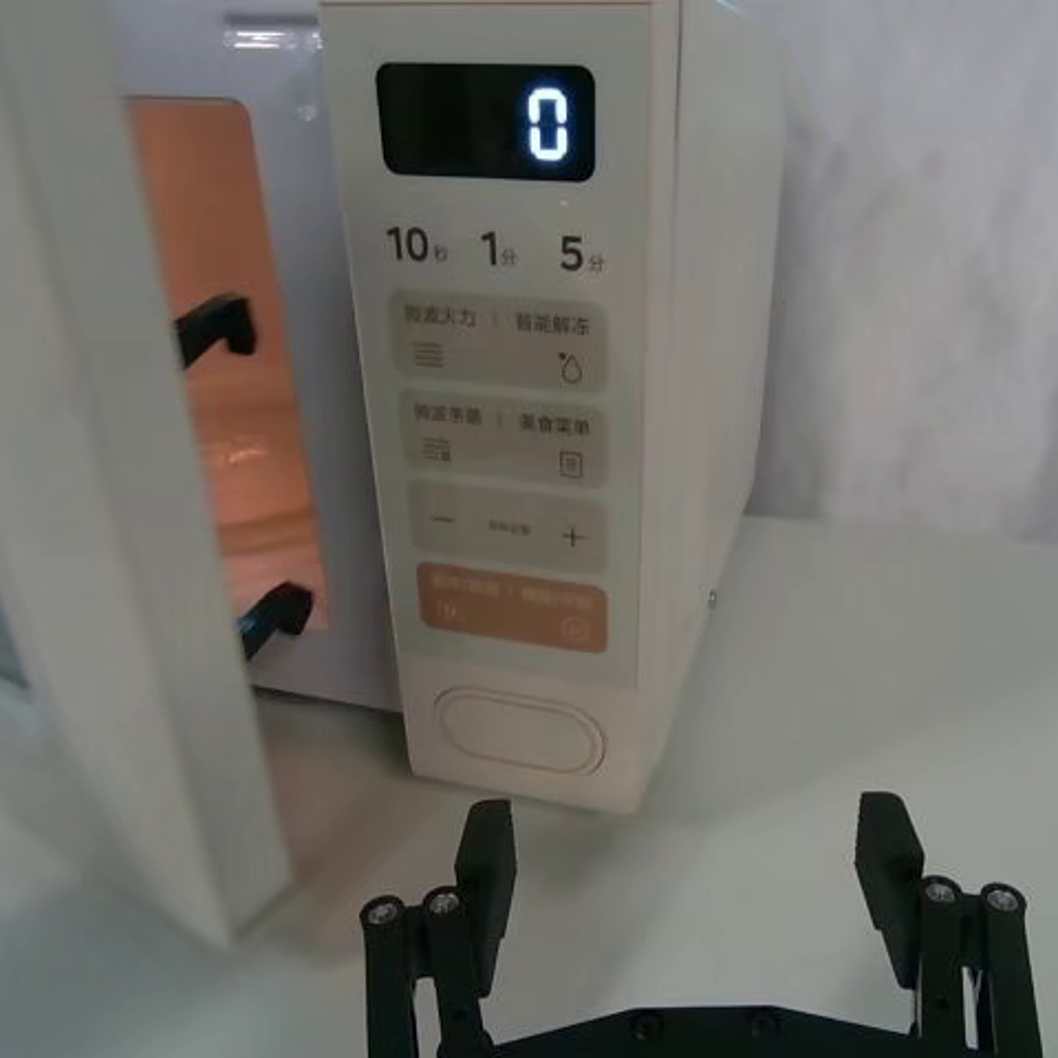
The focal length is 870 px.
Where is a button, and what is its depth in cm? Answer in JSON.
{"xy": [519, 730], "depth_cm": 27.5}
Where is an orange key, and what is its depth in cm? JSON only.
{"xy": [512, 605], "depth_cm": 25.4}
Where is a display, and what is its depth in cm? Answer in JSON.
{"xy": [486, 117], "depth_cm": 19.6}
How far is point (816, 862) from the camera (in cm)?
28.5
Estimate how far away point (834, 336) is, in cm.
54.4
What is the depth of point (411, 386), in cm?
23.1
